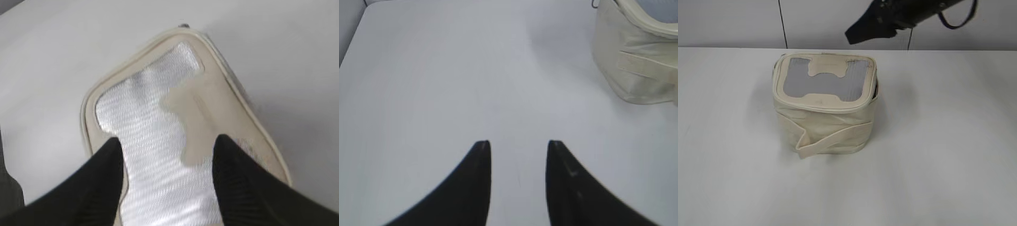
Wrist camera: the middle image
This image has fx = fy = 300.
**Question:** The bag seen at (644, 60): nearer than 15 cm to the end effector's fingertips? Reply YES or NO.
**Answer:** NO

